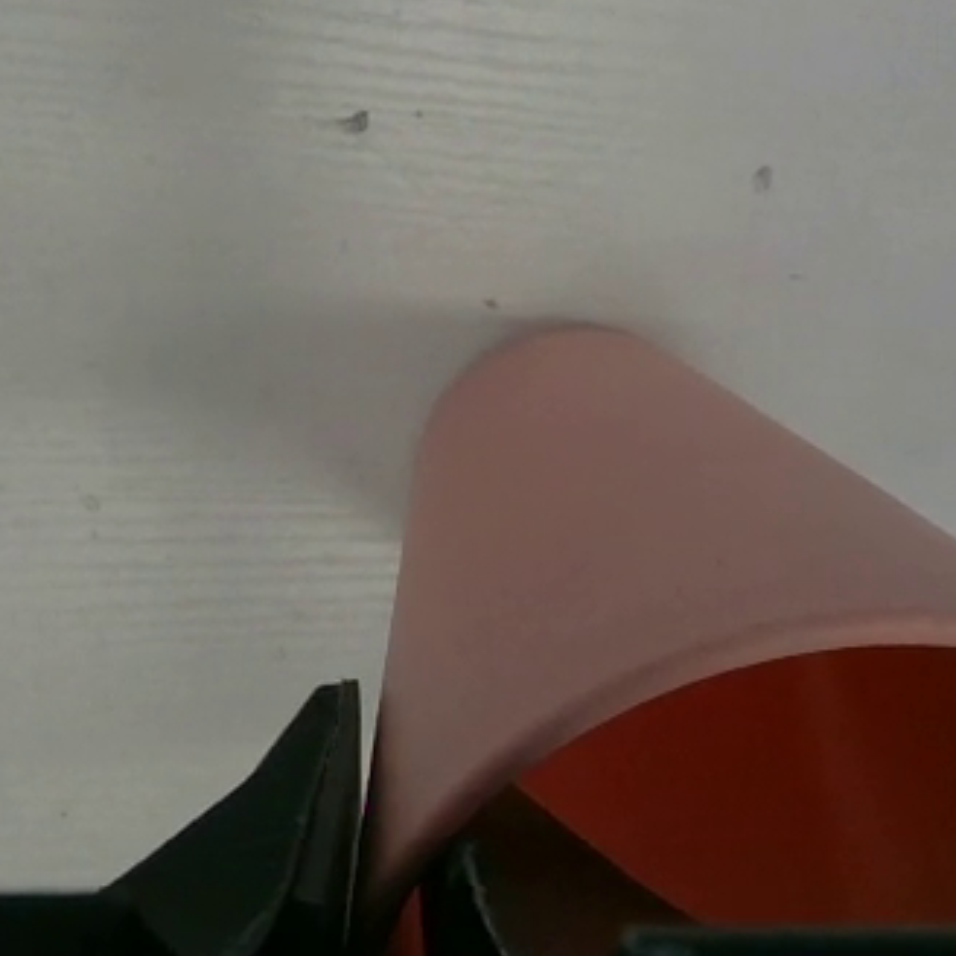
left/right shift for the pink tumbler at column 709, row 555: 0.03 m to the right
